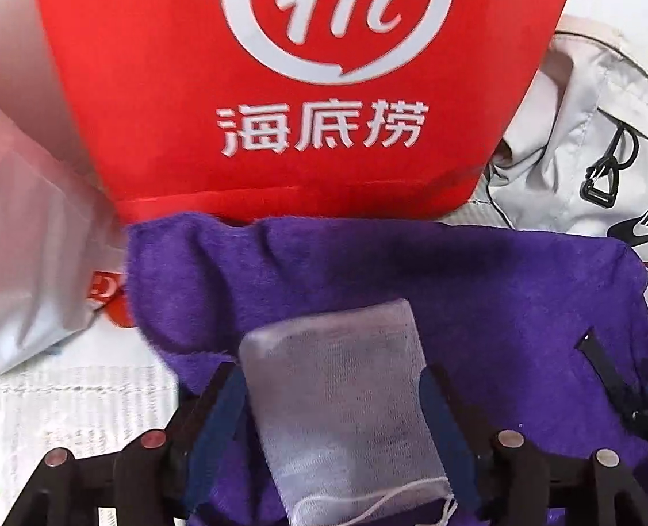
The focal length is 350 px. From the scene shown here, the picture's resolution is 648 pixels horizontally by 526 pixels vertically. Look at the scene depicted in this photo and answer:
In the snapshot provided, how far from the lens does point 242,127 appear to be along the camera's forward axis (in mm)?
143

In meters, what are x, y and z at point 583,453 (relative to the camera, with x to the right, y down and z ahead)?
(0.169, 0.122, 0.159)

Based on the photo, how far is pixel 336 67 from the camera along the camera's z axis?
0.126 metres

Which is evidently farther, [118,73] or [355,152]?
[355,152]

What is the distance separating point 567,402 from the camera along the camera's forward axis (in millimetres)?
180

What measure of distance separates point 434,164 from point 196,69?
0.437ft

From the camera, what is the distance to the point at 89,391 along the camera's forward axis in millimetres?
158

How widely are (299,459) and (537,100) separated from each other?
0.261 m

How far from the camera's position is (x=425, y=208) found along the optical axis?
0.220 metres

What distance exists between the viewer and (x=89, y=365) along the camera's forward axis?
6.49 inches

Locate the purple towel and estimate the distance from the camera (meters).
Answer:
(453,283), 0.211 meters

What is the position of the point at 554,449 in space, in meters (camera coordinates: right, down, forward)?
(0.141, 0.113, 0.160)

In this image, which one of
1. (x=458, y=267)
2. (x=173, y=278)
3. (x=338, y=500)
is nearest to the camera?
(x=338, y=500)

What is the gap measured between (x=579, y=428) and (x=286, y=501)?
0.623ft

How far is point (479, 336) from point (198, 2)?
0.221 m

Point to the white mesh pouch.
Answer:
(344, 415)

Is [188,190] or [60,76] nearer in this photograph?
[60,76]

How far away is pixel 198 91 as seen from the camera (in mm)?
122

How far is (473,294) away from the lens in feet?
0.701
